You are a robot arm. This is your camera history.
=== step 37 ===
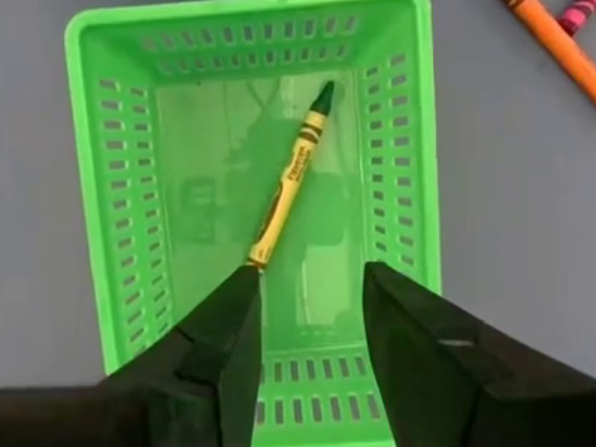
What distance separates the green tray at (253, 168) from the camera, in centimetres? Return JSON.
{"estimate_cm": 20.8}

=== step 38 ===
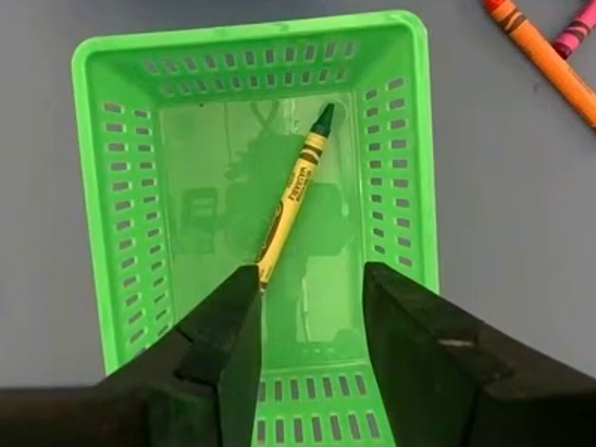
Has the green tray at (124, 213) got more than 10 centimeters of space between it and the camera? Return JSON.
{"estimate": true}

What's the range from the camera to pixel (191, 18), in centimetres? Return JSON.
{"estimate_cm": 20.2}

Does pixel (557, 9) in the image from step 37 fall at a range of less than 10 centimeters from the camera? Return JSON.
{"estimate": false}

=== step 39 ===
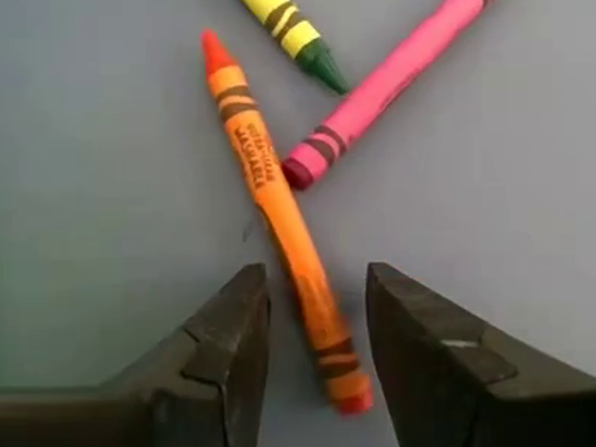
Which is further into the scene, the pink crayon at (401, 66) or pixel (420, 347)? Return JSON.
{"estimate": "pink crayon at (401, 66)"}

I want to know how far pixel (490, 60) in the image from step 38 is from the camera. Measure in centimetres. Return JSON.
{"estimate_cm": 21.0}

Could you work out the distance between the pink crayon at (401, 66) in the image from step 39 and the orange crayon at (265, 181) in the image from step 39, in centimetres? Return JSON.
{"estimate_cm": 4.3}

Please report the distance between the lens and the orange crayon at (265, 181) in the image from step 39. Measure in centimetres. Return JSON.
{"estimate_cm": 10.4}

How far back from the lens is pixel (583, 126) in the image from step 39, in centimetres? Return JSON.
{"estimate_cm": 12.7}

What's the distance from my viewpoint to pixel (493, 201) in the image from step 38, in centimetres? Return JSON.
{"estimate_cm": 21.7}

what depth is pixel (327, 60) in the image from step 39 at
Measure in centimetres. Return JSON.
{"estimate_cm": 11.2}

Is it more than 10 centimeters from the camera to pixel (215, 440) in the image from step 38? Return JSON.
{"estimate": false}

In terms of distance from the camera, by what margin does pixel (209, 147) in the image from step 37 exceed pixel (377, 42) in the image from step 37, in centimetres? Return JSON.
{"estimate_cm": 2.9}

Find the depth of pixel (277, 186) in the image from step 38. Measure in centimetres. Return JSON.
{"estimate_cm": 21.1}

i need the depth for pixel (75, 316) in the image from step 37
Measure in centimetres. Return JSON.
{"estimate_cm": 21.3}

